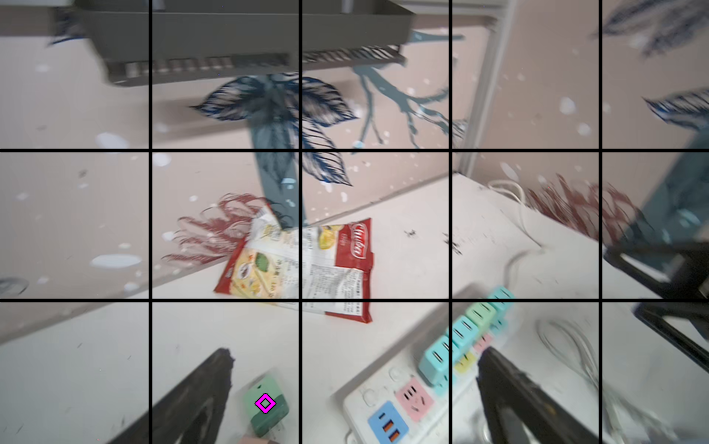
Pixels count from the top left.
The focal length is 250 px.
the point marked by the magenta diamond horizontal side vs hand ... Left.
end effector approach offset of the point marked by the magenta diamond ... 11 cm.
